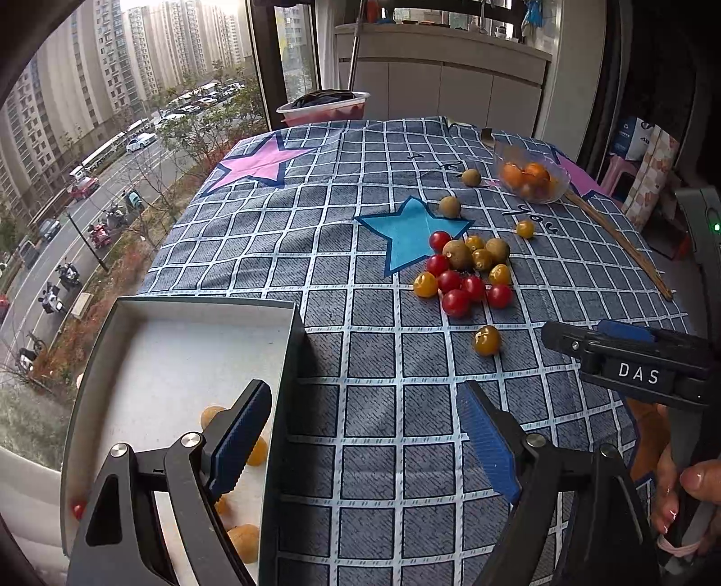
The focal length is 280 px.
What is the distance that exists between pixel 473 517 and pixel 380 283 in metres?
0.199

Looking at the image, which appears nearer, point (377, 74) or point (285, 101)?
point (285, 101)

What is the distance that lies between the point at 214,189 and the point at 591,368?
1.607 feet

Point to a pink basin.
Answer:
(322, 110)

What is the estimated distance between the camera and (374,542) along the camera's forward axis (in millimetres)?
126

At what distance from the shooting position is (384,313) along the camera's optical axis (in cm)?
22.4

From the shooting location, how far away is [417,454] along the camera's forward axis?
16.0 centimetres

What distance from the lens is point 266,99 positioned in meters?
0.956

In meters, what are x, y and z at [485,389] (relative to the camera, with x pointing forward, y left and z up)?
(0.182, -0.089, -0.059)

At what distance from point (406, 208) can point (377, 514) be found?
293mm

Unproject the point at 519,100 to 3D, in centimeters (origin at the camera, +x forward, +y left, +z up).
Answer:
(102.3, -85.6, 114.1)

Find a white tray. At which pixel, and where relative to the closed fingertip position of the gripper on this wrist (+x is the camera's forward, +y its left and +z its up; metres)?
(194, 342), offset (0.079, 0.147, 0.005)

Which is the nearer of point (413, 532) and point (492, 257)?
point (413, 532)

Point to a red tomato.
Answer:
(78, 508)

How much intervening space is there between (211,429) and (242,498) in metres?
0.109

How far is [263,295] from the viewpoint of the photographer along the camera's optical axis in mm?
240

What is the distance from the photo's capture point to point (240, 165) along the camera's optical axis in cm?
41.7

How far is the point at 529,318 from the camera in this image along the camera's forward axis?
214mm

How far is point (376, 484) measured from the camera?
0.149 meters

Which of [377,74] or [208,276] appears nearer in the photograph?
[208,276]
